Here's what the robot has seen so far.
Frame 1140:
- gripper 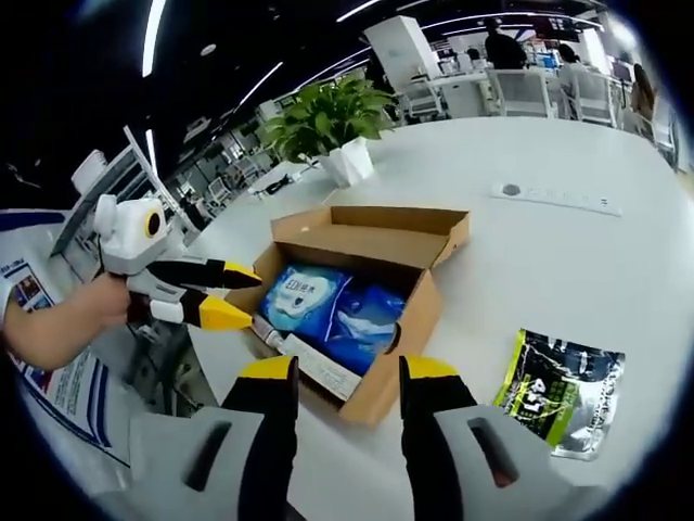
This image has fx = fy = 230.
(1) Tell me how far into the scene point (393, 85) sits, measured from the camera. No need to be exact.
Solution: The camera is 168 inches from point (393, 85).
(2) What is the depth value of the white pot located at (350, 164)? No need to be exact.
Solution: About 24 inches from the camera.
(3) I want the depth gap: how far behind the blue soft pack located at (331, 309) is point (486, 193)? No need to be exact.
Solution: Something like 4 inches.
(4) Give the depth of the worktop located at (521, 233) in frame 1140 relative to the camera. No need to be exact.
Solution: Depth: 11 inches.
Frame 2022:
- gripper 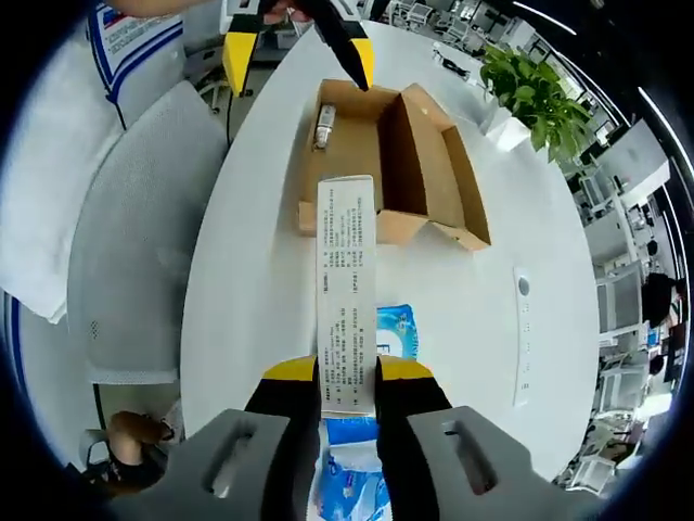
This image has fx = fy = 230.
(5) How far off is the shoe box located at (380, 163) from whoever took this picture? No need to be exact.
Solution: About 15 inches.
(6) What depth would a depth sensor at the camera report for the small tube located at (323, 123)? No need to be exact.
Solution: About 14 inches.
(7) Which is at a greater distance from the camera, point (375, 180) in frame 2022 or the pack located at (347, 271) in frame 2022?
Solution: My answer is point (375, 180) in frame 2022.
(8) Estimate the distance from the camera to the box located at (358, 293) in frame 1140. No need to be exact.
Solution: It's about 11 inches away.
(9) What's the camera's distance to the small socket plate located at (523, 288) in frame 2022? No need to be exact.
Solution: The depth is 15 inches.
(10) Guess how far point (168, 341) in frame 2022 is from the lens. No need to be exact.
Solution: 9 inches or so.
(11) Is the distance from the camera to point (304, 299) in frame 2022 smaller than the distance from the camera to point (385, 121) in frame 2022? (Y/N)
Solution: Y
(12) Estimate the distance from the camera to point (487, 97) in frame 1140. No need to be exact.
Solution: 83 inches.
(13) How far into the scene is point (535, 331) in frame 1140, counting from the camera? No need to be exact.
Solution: The camera is 7 inches from point (535, 331) in frame 1140.
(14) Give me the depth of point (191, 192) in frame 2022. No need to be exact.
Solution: Roughly 12 inches from the viewpoint.
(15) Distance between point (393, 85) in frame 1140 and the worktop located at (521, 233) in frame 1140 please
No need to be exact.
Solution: approx 227 inches
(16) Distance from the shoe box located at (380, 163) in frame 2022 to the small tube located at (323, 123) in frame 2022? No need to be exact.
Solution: They're about 5 inches apart.
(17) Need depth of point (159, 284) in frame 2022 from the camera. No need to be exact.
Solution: The depth is 9 inches.
